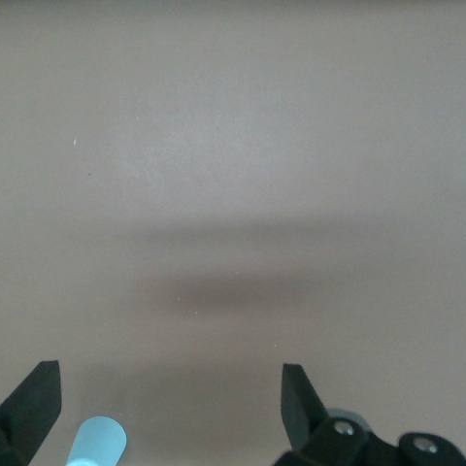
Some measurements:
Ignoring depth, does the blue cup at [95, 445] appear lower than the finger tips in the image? yes
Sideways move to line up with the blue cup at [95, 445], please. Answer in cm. 12.9 cm left
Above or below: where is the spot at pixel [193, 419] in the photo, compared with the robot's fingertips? below
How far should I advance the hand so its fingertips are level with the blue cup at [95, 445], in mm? 322 mm
